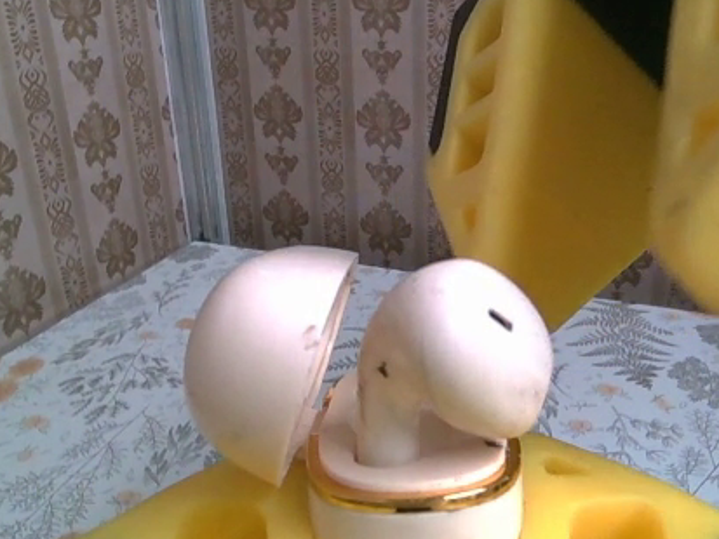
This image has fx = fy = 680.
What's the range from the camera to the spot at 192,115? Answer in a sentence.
Along the camera's viewing axis, the spot at 192,115 is 34.2in out.
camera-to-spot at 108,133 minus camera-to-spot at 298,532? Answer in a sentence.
The camera's distance to the spot at 108,133 is greater than its distance to the spot at 298,532 by 28.0in.
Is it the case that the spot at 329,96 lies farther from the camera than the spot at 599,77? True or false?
true
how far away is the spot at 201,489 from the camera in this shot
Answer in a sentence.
Measured from the camera, the spot at 201,489 is 2.9in away.
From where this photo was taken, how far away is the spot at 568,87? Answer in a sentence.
The depth of the spot at 568,87 is 4.2in.
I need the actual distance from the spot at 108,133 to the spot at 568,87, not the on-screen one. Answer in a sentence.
Measured in 3D, the distance from the spot at 108,133 to the spot at 568,87 is 29.5in.
